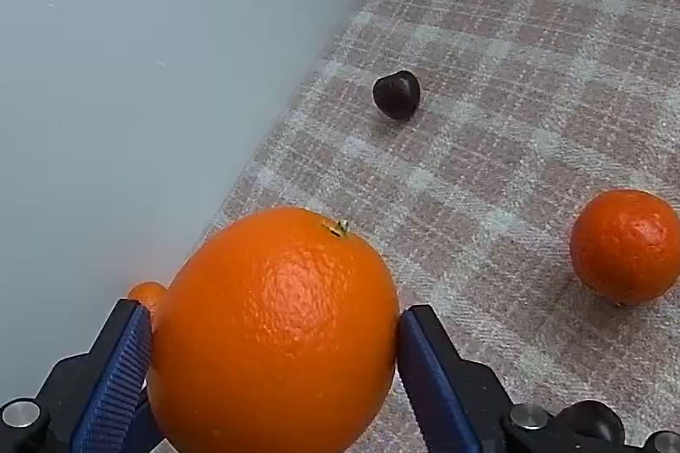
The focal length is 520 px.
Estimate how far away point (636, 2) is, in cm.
18.5
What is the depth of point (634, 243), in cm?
13.3
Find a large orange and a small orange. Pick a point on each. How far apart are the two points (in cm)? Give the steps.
Large orange: at (275, 325), depth: about 10.7 cm
Small orange: at (626, 245), depth: about 13.5 cm
Gap across the image: about 11.2 cm
Depth gap = 13.5 - 10.7 = 2.8 cm
Straight-line distance = sqrt(gap across the image^2 + depth gap^2) = sqrt(11.2^2 + 2.8^2) = 11.5 cm
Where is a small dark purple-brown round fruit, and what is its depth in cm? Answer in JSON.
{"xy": [397, 93], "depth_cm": 26.1}
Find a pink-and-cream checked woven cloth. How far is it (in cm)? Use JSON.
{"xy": [640, 100], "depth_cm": 17.3}
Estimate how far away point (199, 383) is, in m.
0.106
